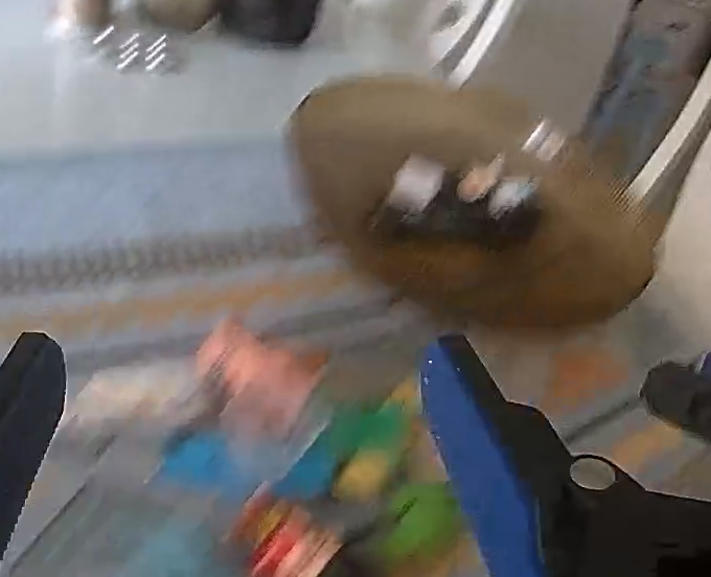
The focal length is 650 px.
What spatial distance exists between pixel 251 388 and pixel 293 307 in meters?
0.09

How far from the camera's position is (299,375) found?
0.954ft

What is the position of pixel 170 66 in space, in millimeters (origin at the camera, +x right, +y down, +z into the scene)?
(-175, -212, 572)

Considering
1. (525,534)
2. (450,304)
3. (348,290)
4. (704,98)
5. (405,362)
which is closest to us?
(525,534)

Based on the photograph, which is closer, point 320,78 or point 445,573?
point 445,573

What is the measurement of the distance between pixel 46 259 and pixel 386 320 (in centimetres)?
20.6

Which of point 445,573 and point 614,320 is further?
point 614,320

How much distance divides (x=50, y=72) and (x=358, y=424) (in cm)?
42.5

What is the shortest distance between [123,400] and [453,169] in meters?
0.32

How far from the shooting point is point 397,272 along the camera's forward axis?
1.106 ft

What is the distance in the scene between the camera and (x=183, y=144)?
0.47 meters

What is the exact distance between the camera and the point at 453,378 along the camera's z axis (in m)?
0.11

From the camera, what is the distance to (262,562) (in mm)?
248

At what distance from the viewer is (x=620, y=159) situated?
7.416ft

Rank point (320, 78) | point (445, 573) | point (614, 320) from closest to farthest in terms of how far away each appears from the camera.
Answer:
point (445, 573) < point (614, 320) < point (320, 78)

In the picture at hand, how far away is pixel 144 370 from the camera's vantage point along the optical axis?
12.01 inches

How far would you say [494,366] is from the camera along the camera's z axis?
1.274 ft

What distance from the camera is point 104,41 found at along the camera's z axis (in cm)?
56.8

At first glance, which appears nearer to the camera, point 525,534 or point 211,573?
point 525,534

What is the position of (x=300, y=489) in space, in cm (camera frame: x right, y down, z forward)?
(-2.2, 9.1, 27.8)

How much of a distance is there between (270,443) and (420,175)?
0.26 metres

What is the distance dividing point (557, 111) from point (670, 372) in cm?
171.6

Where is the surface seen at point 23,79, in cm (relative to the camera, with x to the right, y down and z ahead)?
(-28.7, -17.7, 48.2)
